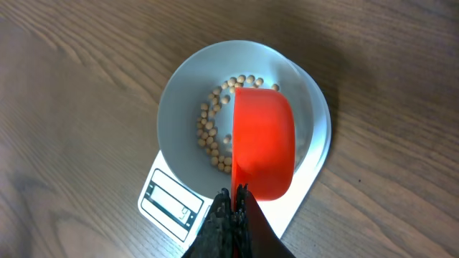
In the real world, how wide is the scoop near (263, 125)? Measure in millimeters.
30 millimeters.
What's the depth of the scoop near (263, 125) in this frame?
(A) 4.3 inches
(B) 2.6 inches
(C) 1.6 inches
A
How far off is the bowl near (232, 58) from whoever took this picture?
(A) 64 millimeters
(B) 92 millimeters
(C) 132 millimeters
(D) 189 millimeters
D
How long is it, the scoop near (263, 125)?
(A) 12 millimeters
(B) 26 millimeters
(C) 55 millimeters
C
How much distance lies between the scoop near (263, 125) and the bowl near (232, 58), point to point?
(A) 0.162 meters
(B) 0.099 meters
B
